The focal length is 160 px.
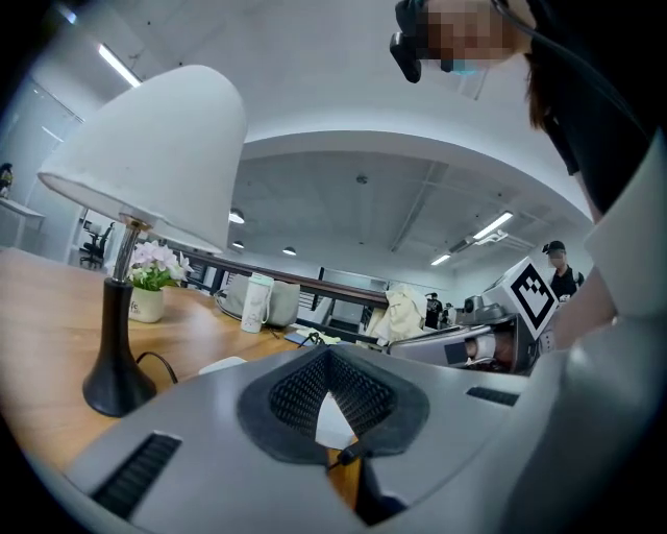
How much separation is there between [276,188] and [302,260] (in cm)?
289.4

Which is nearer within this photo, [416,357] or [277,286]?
[416,357]

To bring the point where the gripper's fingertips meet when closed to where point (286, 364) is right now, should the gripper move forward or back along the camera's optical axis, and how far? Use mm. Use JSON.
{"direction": "back", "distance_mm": 36}

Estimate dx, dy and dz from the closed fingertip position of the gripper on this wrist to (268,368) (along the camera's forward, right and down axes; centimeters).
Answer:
(-4.2, -3.9, -0.3)

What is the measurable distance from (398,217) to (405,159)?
1605 mm

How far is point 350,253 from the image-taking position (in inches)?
214.88

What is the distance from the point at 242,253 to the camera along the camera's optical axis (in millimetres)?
5993

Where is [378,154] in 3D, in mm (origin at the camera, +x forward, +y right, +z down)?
(2164, 763, -1803)

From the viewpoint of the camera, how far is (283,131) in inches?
43.70

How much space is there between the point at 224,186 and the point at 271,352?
1.270 ft

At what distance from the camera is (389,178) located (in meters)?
2.565

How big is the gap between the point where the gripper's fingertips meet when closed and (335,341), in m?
0.479

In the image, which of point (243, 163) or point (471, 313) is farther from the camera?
point (243, 163)

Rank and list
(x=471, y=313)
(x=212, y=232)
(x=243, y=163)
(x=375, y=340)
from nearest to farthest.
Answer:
(x=212, y=232) < (x=471, y=313) < (x=375, y=340) < (x=243, y=163)

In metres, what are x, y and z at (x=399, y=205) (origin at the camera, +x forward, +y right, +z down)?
(3.158, 1.491, -1.334)

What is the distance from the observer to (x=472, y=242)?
289.0cm

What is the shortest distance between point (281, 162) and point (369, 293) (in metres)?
3.162

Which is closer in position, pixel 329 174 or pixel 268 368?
pixel 268 368

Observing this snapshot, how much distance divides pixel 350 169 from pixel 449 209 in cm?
219.7

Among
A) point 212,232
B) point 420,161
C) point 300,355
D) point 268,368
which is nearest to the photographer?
point 268,368

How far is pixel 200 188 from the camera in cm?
9.0

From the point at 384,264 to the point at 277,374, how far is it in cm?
550.6

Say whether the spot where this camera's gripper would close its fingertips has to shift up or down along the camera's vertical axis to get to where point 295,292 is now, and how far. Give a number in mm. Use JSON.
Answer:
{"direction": "down", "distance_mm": 48}

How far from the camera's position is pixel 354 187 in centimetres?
299.9

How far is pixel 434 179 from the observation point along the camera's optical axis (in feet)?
7.366

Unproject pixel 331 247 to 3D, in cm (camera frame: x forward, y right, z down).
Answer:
(555.6, 2.1, -68.6)

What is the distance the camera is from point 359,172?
2.615 m
